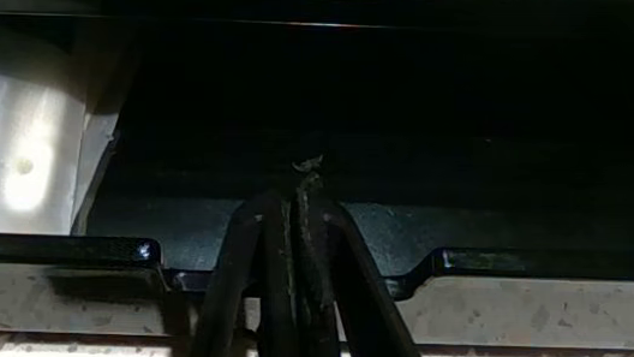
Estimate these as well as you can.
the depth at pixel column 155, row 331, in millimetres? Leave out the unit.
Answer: 154
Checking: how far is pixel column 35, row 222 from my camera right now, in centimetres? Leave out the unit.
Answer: 14.9
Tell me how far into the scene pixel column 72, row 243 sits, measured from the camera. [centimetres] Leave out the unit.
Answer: 12.1
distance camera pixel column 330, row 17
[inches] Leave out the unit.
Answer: 5.4
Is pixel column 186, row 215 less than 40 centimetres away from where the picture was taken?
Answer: yes
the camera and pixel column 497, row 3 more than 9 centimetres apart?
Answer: yes
